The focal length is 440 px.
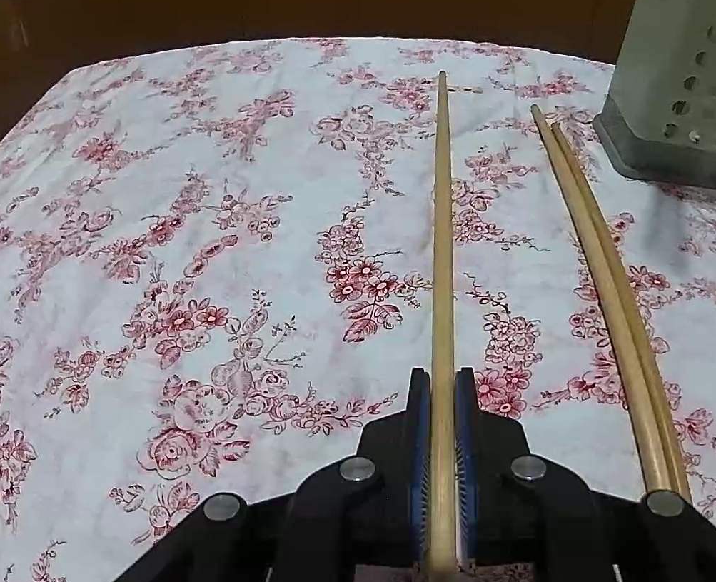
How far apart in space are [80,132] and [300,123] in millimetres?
167

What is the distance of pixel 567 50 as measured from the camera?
1.14 metres

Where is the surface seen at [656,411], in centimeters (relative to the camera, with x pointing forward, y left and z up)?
(11.4, -9.4, -4.1)

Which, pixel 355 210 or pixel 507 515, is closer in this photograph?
pixel 507 515

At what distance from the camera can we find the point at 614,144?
19.6 cm

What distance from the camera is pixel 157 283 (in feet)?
0.54

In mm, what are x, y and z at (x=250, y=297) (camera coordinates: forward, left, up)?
(157, 39, -2)

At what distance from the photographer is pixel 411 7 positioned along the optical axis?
1.12m

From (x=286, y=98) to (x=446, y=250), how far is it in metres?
0.15

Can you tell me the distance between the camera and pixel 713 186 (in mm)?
183

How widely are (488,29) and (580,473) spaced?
1.38 metres

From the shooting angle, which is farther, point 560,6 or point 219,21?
point 219,21

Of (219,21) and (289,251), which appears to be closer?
(289,251)

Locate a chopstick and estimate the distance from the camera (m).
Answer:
[442, 237], 0.162 m

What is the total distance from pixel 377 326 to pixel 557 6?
1358 mm

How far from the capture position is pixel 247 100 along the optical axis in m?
0.24

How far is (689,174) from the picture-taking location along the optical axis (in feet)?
0.60

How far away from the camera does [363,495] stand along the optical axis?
0.239 feet

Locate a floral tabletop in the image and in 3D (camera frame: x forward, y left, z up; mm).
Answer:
(170,252), at (173, 79, 15)
